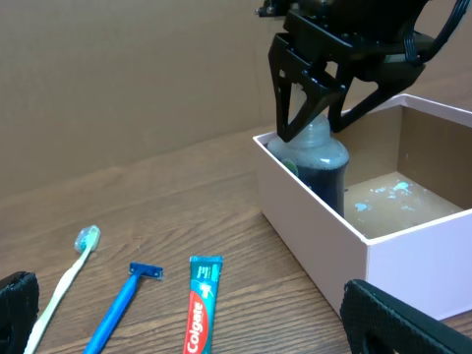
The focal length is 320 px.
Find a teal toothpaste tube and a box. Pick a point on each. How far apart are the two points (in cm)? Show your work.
Teal toothpaste tube: at (206, 265), depth: about 33.1 cm
Box: at (414, 241), depth: about 19.1 cm
Offset in the image plane: about 13.0 cm
Depth offset = 33.1 - 19.1 = 14.0 cm
Straight-line distance = sqrt(offset in the image plane^2 + depth offset^2) = sqrt(13.0^2 + 14.0^2) = 19.1 cm
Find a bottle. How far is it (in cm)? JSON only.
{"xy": [313, 155], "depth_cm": 28.1}
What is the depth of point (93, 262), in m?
0.39
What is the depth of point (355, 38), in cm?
21.4
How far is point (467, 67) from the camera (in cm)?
64.5
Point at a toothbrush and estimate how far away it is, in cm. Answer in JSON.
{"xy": [86, 242], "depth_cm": 40.9}
